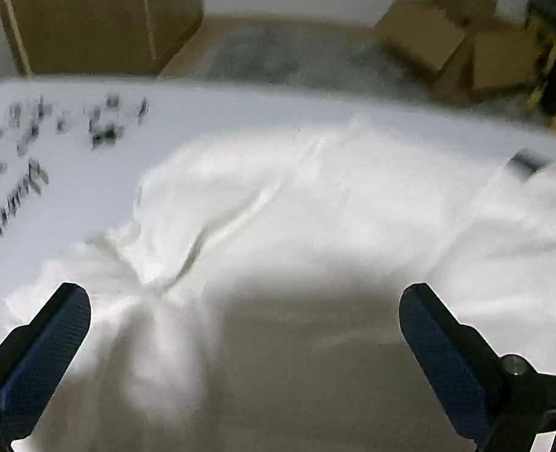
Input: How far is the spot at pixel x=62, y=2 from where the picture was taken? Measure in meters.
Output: roughly 0.535 m
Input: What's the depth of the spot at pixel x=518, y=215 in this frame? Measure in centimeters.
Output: roughly 24.3 cm
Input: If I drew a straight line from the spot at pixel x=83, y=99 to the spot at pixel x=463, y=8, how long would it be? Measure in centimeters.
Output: roughly 120.7 cm
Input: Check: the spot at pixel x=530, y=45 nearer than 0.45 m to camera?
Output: no
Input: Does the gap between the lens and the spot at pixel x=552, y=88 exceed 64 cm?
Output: yes
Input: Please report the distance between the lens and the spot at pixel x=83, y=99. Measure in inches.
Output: roughly 15.2 in
